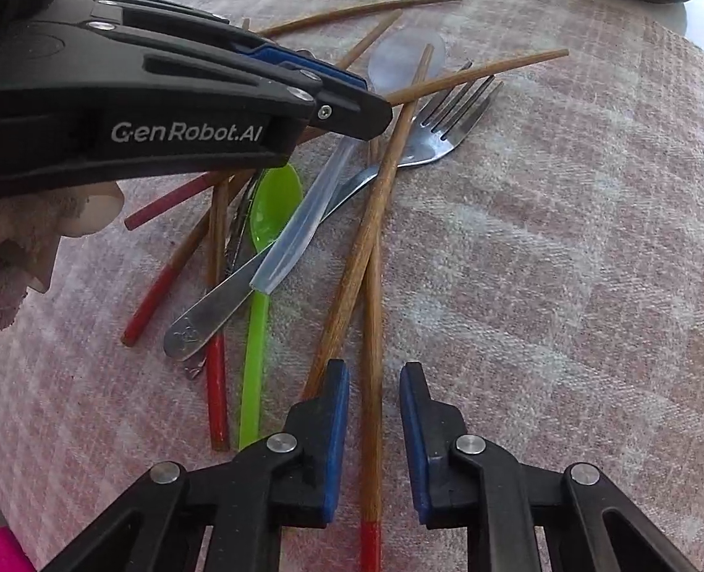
* **the point at 544,253 distance from lens:** 13 cm
* **the point at 129,250 distance from lens:** 18 cm
* **the point at 340,114 distance from lens:** 11 cm
* **the point at 111,195 distance from lens:** 10 cm
* **the point at 654,150 distance from lens:** 12 cm
* **the point at 675,327 distance from lens:** 11 cm
